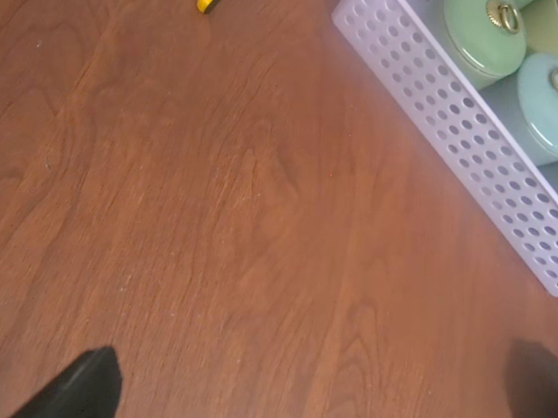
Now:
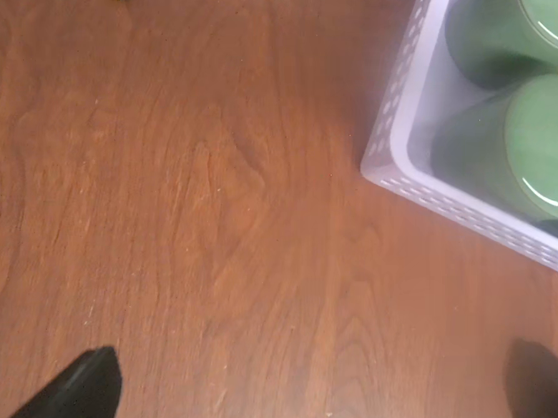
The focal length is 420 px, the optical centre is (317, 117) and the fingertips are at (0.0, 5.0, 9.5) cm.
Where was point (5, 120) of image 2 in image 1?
[88, 89]
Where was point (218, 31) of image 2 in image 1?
[279, 61]
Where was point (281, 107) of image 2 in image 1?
[321, 137]
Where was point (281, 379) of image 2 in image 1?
[286, 384]
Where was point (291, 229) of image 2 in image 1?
[314, 245]
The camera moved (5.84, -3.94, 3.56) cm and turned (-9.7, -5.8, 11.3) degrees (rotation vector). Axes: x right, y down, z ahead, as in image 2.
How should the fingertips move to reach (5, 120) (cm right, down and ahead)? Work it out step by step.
Match in image 1: (88, 89)
Lens distortion: small
With the camera's turn undone = (88, 89) rotated by (9.7, 5.8, -11.3) degrees = (129, 60)
Parallax in x = 129 - 5 = 124 px
Pixels from centre = 129 - 317 = -188 px
Depth = (focal length × move right - pixels from centre × move ahead) / parallax = (420 × 5.84 - (-188) × 3.56) / 124 = (2452.8 - (-669.28)) / 124 = 3122.08 / 124 = 25.2 cm
Right of the camera = (x - centre x) × depth / focal length = (5 - 317) × 25.2 / 420 = -18.7 cm
Down from the camera = (y - centre y) × depth / focal length = (120 - 117) × 25.2 / 420 = 0.2 cm
From the fingertips = (right, down, depth) - fingertips = (-18.7, 0.2, 25.2) - (0.0, 5.0, 9.5) = (-18.7, -4.8, 15.7) cm
Is that point where the fingertips would close? no
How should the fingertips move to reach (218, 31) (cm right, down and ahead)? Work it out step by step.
Match in image 1: (279, 61)
Lens distortion: small
With the camera's turn undone = (279, 61) rotated by (9.7, 5.8, -11.3) degrees = (303, -8)
Parallax in x = 303 - 218 = 85 px
Pixels from centre = 303 - 317 = -14 px
Depth = (focal length × move right - pixels from centre × move ahead) / parallax = (420 × 5.84 - (-14) × 3.56) / 85 = (2452.8 - (-49.84)) / 85 = 2502.64 / 85 = 29.4 cm
Right of the camera ≈ -7.0 cm
Down from the camera ≈ -5.7 cm
From the fingertips = (right, down, depth) - fingertips = (-7.0, -5.7, 29.4) - (0.0, 5.0, 9.5) = (-7.0, -10.7, 19.9) cm
Is that point where the fingertips would close? no
